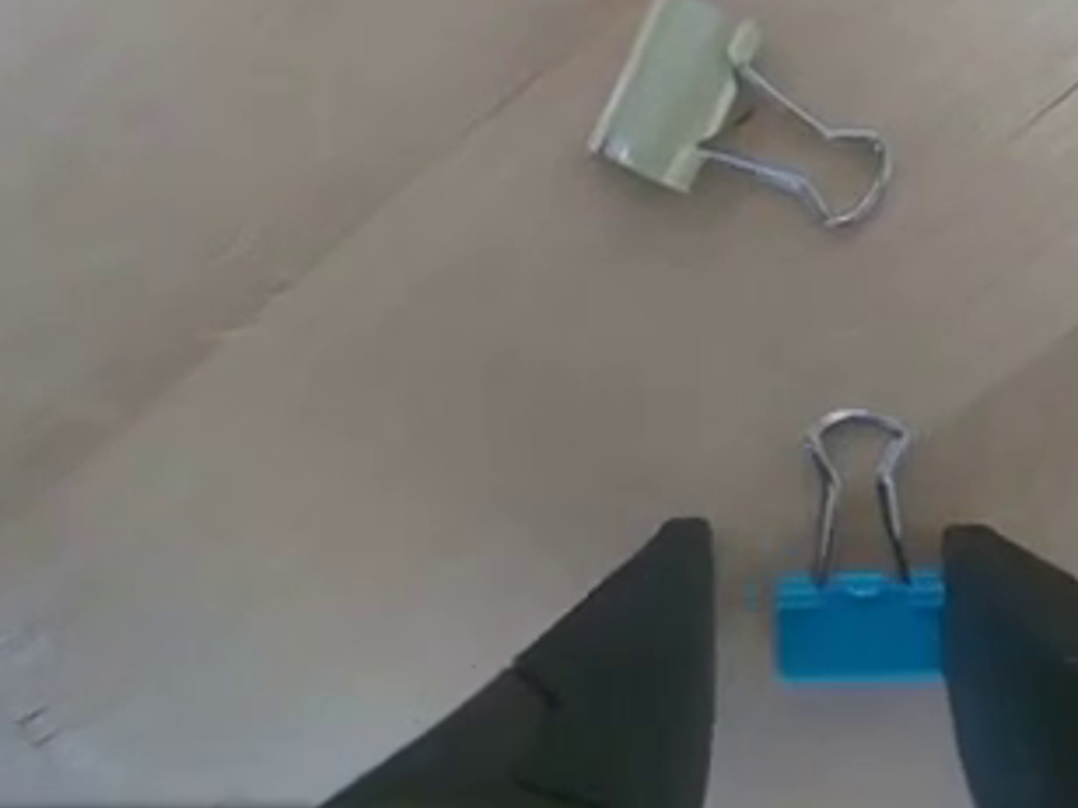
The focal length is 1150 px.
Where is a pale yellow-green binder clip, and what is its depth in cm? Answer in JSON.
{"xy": [687, 68], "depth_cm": 8.2}
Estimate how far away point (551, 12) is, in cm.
8.3
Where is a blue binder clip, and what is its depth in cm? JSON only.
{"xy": [859, 617], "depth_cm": 9.6}
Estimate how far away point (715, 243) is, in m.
0.09
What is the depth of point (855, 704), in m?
0.10
